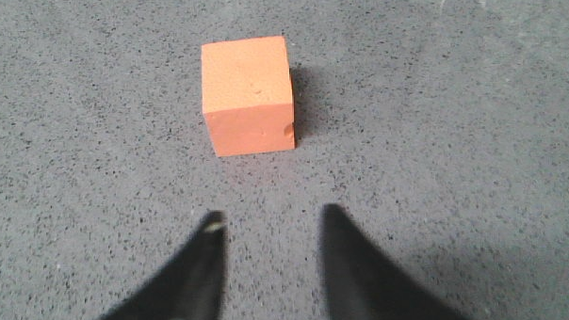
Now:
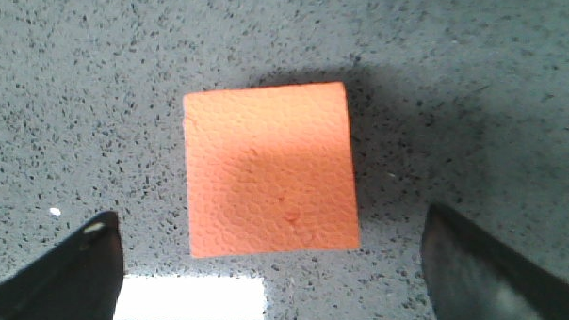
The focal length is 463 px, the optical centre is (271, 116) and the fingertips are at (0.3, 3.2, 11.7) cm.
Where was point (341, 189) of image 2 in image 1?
[283, 78]
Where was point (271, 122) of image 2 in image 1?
[247, 53]
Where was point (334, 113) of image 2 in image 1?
[279, 47]
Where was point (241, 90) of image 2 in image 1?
[232, 41]
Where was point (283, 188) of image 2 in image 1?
[253, 79]
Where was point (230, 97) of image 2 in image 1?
[226, 44]
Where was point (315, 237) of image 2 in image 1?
[269, 99]
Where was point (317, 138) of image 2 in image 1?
[270, 58]
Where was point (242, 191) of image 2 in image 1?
[231, 82]
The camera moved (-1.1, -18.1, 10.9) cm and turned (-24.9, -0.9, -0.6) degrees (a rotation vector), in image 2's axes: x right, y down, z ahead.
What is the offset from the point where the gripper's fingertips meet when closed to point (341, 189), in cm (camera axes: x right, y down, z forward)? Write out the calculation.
Match in image 1: (283, 78)
Lens distortion: small
Without the rotation = (283, 78) rotated by (24.9, 0.9, 0.6) degrees = (294, -147)
Shift in y = -147 - 189 = -336 px
Pixels from centre = -147 - 116 = -263 px
Depth = (focal length * move down - pixels from centre * move ahead) / shift = (463 * (-18.1) - (-263) * 10.9) / (-336) = (-8380.3 - (-2866.7)) / (-336) = -5513.6 / (-336) = 16.4 cm
Right of the camera = (x - centre x) * depth / focal length = (341 - 271) * 16.4 / 463 = 2.5 cm
Down from the camera = (y - centre y) * depth / focal length = (189 - 116) * 16.4 / 463 = 2.6 cm
From the fingertips = (right, down, depth) - fingertips = (2.5, 2.6, 16.4) - (0.3, 3.2, 11.7) = (2.2, -0.6, 4.7) cm
Between the fingers? no
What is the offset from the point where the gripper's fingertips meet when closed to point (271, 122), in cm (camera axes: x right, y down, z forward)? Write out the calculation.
Match in image 1: (247, 53)
Lens distortion: small
Without the rotation = (247, 53) rotated by (24.9, 0.9, 0.6) degrees = (253, -181)
Shift in y = -181 - 122 = -303 px
Pixels from centre = -181 - 116 = -297 px
Depth = (focal length * move down - pixels from centre * move ahead) / shift = (463 * (-18.1) - (-297) * 10.9) / (-303) = (-8380.3 - (-3237.3)) / (-303) = -5143 / (-303) = 17.0 cm
Right of the camera = (x - centre x) * depth / focal length = (271 - 271) * 17.0 / 463 = 0.0 cm
Down from the camera = (y - centre y) * depth / focal length = (122 - 116) * 17.0 / 463 = 0.2 cm
From the fingertips = (right, down, depth) - fingertips = (0.0, 0.2, 17.0) - (0.3, 3.2, 11.7) = (-0.3, -3.0, 5.3) cm
Between the fingers? no
